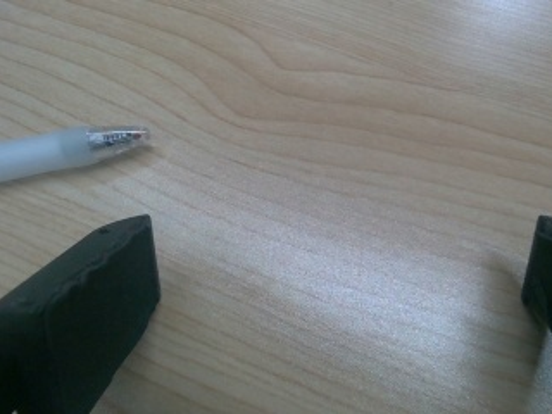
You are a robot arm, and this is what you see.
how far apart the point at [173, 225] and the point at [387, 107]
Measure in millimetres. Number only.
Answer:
77
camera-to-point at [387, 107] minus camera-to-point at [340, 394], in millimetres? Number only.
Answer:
37
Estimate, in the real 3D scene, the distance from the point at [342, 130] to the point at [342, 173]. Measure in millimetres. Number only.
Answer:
16
